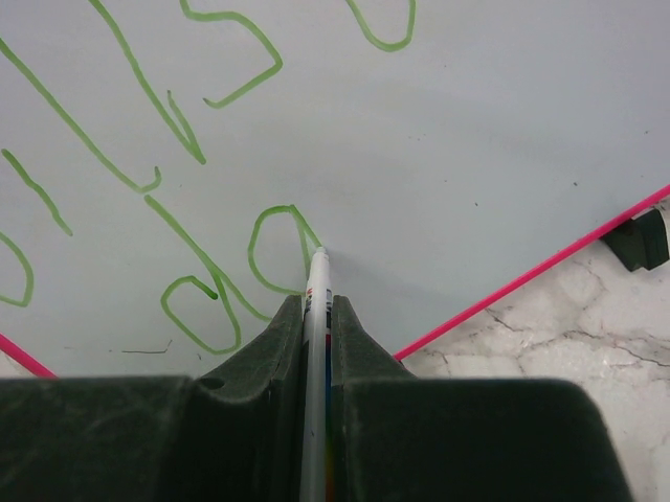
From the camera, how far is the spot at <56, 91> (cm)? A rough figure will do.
approximately 14 cm
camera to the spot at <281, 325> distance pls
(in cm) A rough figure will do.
approximately 12 cm
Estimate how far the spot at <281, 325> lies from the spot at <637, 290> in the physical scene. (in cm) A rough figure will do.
approximately 22 cm
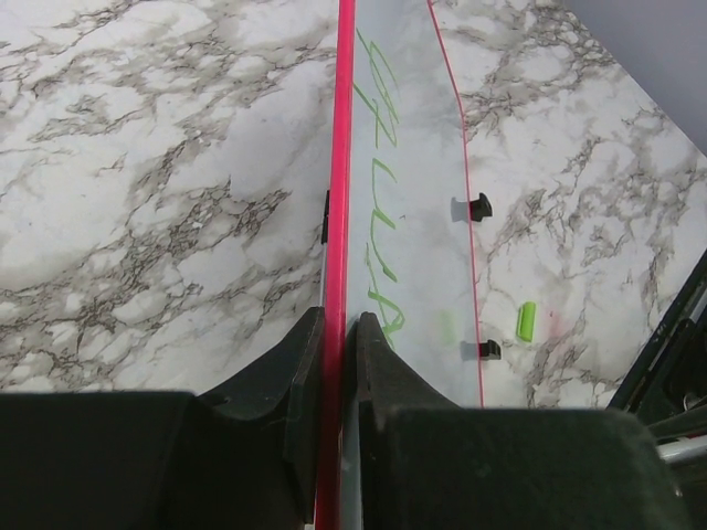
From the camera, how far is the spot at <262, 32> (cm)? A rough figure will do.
approximately 46 cm
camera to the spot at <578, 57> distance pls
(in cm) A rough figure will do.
approximately 62 cm
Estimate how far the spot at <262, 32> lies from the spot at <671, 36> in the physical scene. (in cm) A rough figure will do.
approximately 56 cm
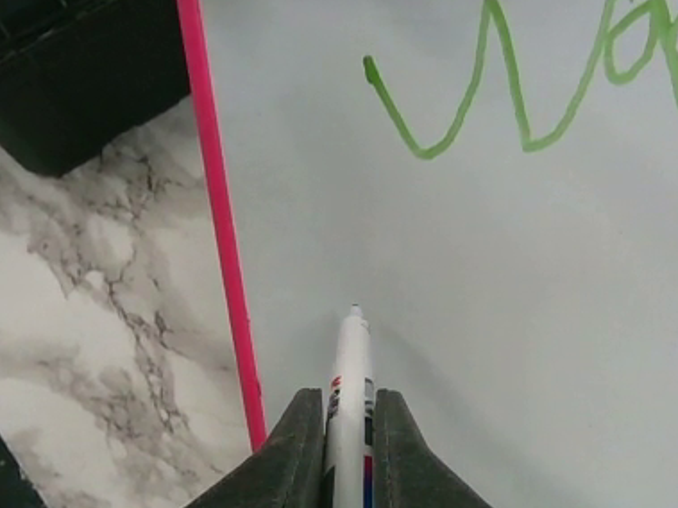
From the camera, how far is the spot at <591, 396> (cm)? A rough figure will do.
approximately 20 cm
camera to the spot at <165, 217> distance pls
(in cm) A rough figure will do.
approximately 42 cm
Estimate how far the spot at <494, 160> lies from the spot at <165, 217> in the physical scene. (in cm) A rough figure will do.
approximately 28 cm
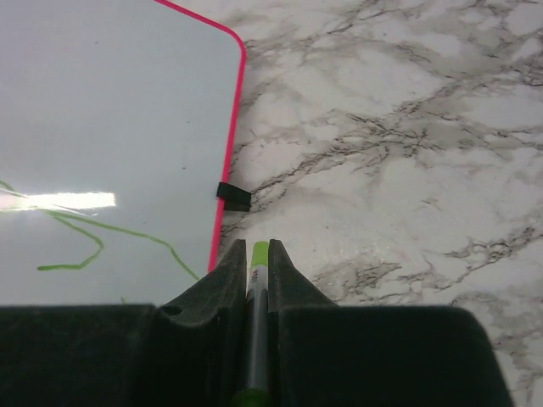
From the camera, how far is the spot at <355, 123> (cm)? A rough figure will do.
approximately 33 cm
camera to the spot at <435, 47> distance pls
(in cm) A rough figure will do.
approximately 36 cm
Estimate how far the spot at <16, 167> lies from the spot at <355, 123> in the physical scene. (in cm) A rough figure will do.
approximately 28 cm
